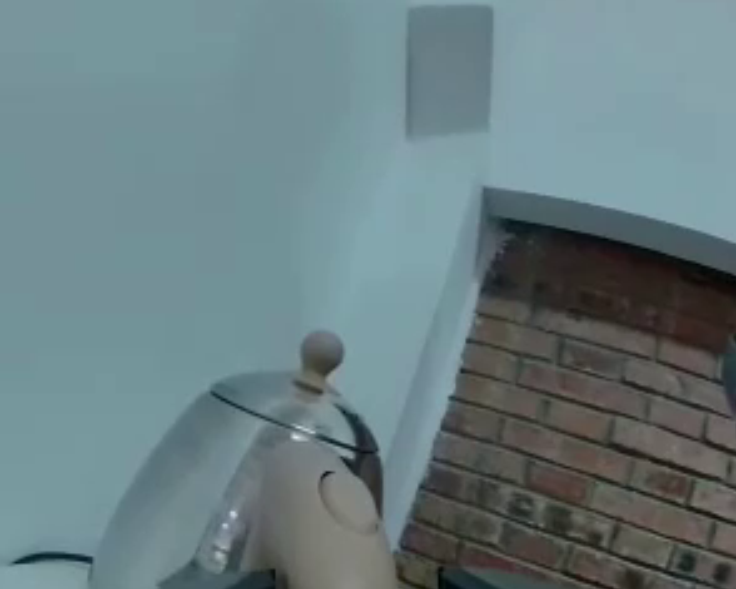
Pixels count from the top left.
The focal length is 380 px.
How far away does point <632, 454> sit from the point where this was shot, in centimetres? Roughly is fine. Depth: 53 cm.
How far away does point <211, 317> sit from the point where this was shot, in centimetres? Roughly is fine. Depth: 35 cm.
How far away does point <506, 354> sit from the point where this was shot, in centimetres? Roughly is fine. Depth: 67 cm.
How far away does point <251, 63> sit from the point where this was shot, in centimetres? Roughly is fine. Depth: 34 cm.
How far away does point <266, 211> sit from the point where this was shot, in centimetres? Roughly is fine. Depth: 40 cm.
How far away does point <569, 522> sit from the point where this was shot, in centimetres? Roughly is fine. Depth: 51 cm.
